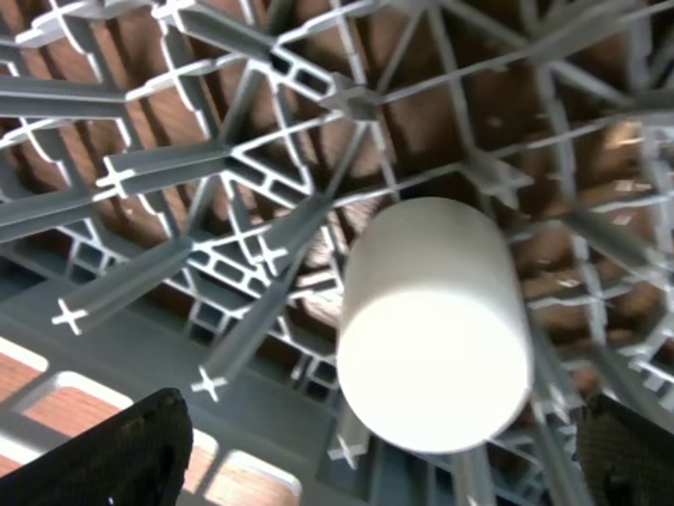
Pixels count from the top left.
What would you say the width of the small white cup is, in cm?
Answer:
approximately 5.5 centimeters
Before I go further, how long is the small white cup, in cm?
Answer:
approximately 9.2 centimeters
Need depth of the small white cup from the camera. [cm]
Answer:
approximately 12.7 centimeters
